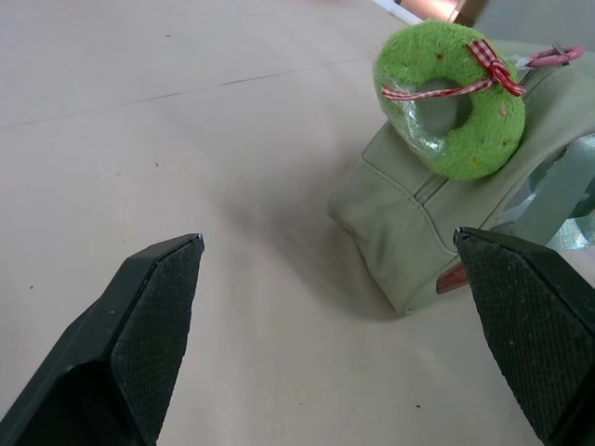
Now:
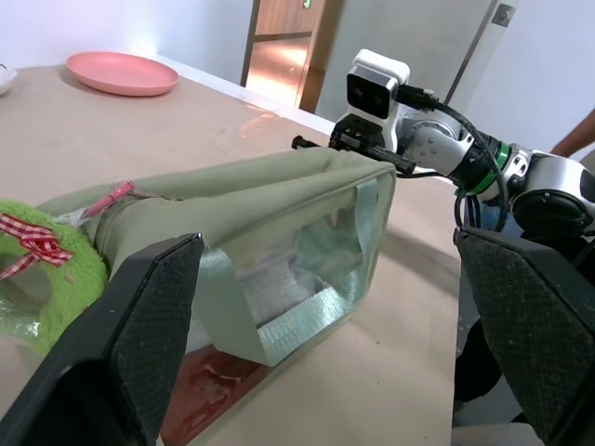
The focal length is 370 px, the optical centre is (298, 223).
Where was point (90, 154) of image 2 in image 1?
[276, 32]
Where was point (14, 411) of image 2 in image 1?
on the gripper
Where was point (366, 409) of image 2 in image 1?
hidden
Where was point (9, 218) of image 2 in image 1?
moved
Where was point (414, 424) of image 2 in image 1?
hidden
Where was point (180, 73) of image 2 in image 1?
out of view
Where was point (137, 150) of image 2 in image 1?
[314, 40]
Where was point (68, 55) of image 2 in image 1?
out of view
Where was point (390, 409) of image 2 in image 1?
hidden
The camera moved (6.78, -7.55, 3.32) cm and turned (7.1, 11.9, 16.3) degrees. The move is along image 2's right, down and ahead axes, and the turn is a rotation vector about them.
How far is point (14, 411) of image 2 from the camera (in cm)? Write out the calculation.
In image 1: it moves with the camera, so can't triangulate
Estimated depth ≈ 5.1 cm
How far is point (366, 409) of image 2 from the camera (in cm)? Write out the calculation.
In image 1: hidden, so can't triangulate
Estimated depth ≈ 27.0 cm
